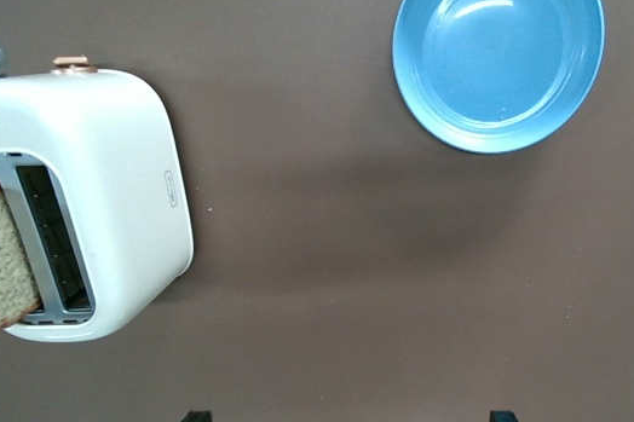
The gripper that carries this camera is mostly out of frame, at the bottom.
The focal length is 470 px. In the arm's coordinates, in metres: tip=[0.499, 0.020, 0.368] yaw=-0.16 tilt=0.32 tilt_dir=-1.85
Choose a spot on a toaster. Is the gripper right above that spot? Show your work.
Toaster: pixel (86, 172)
Going straight down, the gripper lands at: (386, 163)
Error right in the picture ≈ -0.228 m
Error up in the picture ≈ 0.033 m
Picture right, in the arm's axes = (cos(yaw), sin(yaw)) = (cos(-0.16), sin(-0.16)) = (0.987, -0.159)
Picture up, in the arm's axes = (-sin(yaw), cos(yaw)) = (0.159, 0.987)
Move = error right × picture right + error up × picture up = -0.228 × (0.987, -0.159) + 0.033 × (0.159, 0.987) = (-0.220, 0.069) m
Target = tip + move = (0.499, 0.020) + (-0.220, 0.069) = (0.279, 0.089) m
Distance to move = √((-0.220)² + 0.069²) = 0.231 m
Lined up (within 0.02 m)? 0.231 ≥ 0.02, so no
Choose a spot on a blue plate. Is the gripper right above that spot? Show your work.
Blue plate: pixel (497, 45)
Going straight down, the gripper lands at: (386, 163)
Error right in the picture ≈ 0.111 m
Error up in the picture ≈ 0.117 m
Picture right, in the arm's axes = (cos(yaw), sin(yaw)) = (cos(-0.16), sin(-0.16)) = (0.987, -0.159)
Picture up, in the arm's axes = (-sin(yaw), cos(yaw)) = (0.159, 0.987)
Move = error right × picture right + error up × picture up = 0.111 × (0.987, -0.159) + 0.117 × (0.159, 0.987) = (0.128, 0.098) m
Target = tip + move = (0.499, 0.020) + (0.128, 0.098) = (0.627, 0.118) m
Distance to move = √(0.128² + 0.098²) = 0.161 m
Lined up (within 0.02 m)? 0.161 ≥ 0.02, so no
